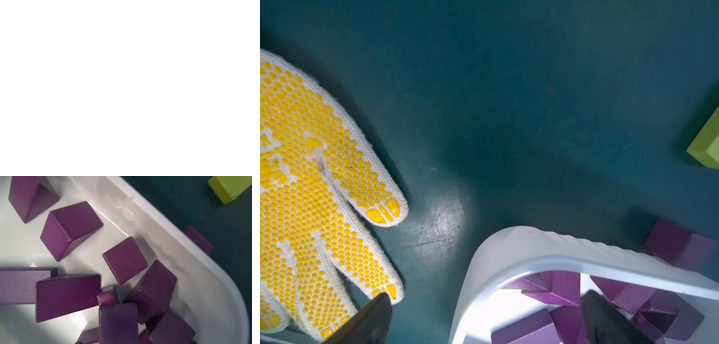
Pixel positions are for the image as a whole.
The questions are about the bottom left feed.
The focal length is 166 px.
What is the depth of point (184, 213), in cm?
17.7
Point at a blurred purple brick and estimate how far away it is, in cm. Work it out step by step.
Location: (118, 327)
Opposite edges: (98, 328), (137, 328)
Apparent size = 137 - 98 = 39 px
Physical size ≈ 3.0 cm
Distance = focal length · physical size / apparent size = 166 · 3.0 / 39 = 12.8 cm
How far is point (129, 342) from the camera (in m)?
0.126
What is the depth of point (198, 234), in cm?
14.9
